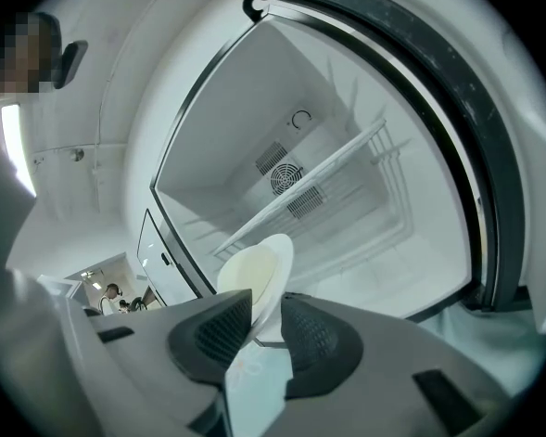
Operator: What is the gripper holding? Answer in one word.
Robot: Plate
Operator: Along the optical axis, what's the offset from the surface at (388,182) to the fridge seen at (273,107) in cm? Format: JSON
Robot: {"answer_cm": 4.2}
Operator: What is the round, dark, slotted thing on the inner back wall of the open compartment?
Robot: It is a fan vent.
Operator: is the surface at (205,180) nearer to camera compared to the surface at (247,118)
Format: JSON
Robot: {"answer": false}
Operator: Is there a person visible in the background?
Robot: Yes, a person can be seen in the background at the lower left.
